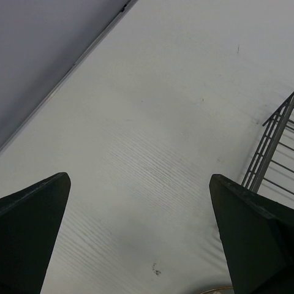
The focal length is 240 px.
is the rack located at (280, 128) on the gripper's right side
yes
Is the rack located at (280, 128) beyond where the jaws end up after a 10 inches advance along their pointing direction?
no
